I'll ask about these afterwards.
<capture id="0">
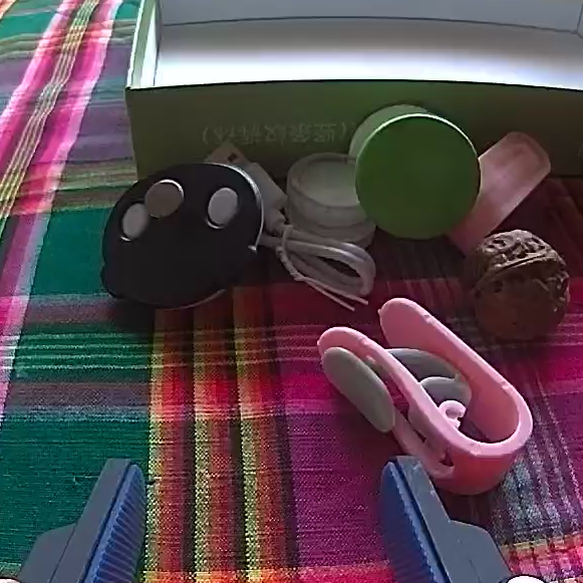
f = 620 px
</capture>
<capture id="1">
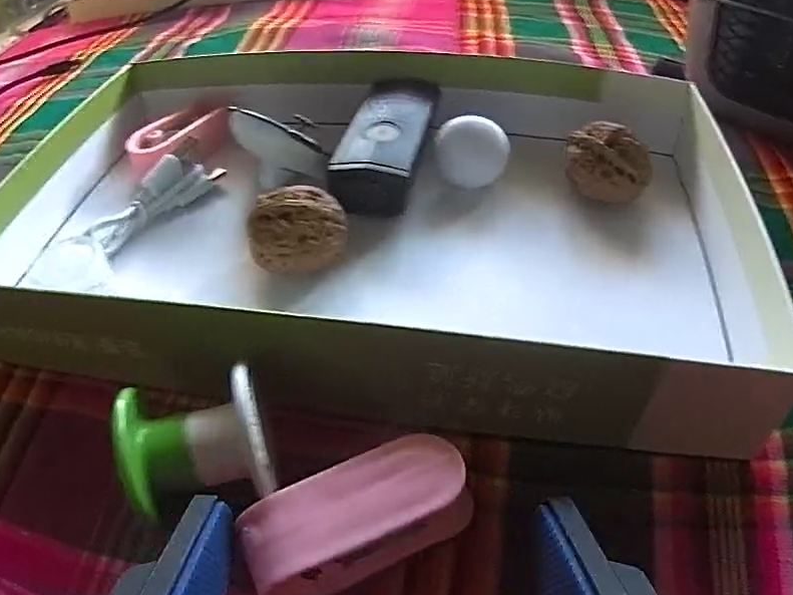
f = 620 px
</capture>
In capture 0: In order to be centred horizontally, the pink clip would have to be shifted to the left.
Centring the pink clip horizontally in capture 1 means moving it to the right.
